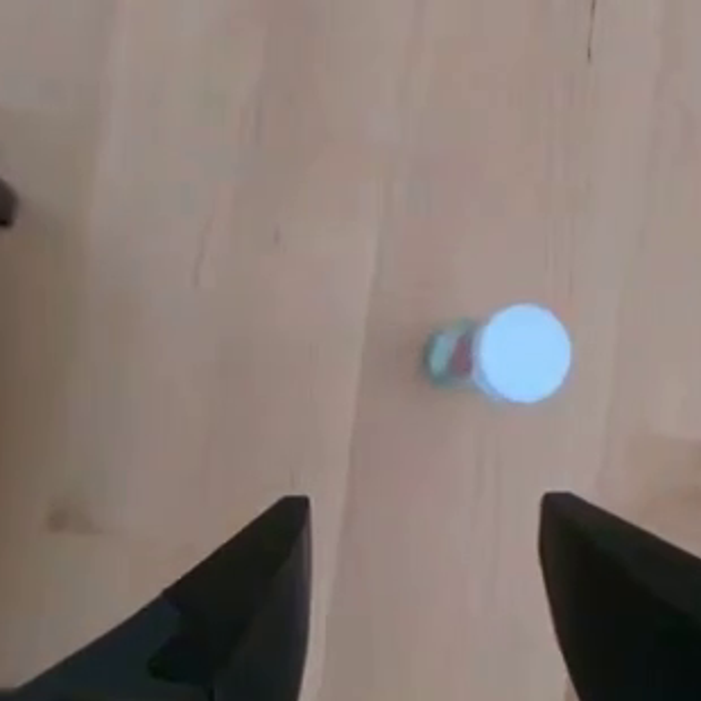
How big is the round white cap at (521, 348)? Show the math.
Physical size ~ 2.5 cm
Edge pixels: (518, 306), (526, 401)
Size in pixels = sqrt((526 - 518)**2 + (401 - 306)**2) = 95 px
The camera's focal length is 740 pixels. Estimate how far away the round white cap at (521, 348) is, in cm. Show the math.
Depth = focal length * physical size / size in pixels = 740 * 2.5 / 95 = 19.5 cm
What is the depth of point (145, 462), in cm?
24.3
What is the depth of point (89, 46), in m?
0.23
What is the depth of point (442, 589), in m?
0.26
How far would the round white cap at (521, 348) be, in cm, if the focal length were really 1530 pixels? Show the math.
Depth = focal length * physical size / size in pixels = 1530 * 2.5 / 95 = 40.3 cm
